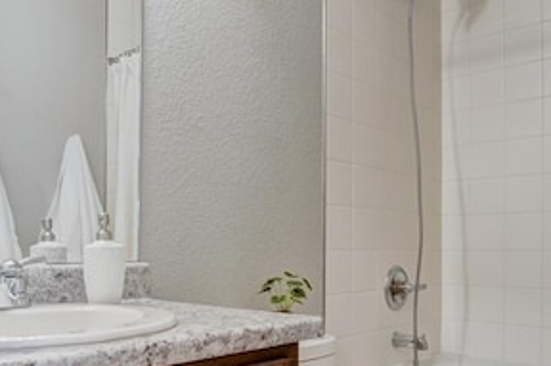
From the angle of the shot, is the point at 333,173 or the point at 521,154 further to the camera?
the point at 521,154

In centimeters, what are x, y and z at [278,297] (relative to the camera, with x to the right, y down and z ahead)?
(1, 32, 157)

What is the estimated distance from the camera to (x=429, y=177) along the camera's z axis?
2.46m

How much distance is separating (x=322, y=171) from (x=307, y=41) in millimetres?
419

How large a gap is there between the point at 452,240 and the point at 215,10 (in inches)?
56.9

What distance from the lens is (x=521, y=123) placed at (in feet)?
7.66

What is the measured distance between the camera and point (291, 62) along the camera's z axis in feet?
6.03

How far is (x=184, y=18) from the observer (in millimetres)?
1534

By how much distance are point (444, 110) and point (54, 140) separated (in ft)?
5.90

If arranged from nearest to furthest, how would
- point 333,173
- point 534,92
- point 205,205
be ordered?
point 205,205, point 333,173, point 534,92

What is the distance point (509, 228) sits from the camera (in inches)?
91.2

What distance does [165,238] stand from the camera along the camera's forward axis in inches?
55.8

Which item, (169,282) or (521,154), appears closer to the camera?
(169,282)

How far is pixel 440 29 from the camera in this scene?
260 cm

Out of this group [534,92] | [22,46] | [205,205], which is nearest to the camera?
[22,46]

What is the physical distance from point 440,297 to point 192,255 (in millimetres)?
1389

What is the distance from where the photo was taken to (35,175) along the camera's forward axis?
3.92 ft

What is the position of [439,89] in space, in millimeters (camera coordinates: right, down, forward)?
(707, -396, 2562)

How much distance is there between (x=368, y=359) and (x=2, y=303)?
4.47 ft

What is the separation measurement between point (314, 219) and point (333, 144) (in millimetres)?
275

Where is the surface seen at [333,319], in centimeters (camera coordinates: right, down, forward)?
(19, 46, 188)

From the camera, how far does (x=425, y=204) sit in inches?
95.6

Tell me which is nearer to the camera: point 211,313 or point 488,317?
point 211,313
